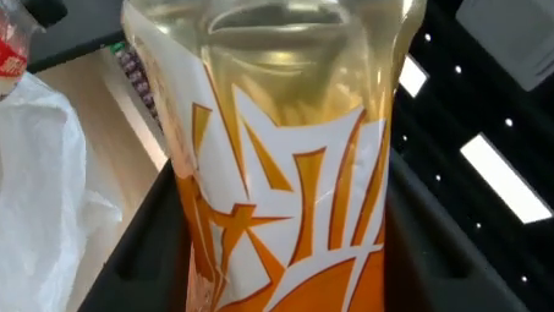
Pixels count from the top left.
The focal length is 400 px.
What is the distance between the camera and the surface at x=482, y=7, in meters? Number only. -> 2.592
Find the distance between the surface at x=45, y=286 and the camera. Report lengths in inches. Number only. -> 9.9
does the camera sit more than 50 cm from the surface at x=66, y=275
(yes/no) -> No.
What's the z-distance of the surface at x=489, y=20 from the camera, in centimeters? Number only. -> 260.4
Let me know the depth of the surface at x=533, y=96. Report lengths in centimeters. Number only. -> 270.4
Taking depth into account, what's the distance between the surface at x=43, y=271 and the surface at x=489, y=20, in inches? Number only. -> 114.7
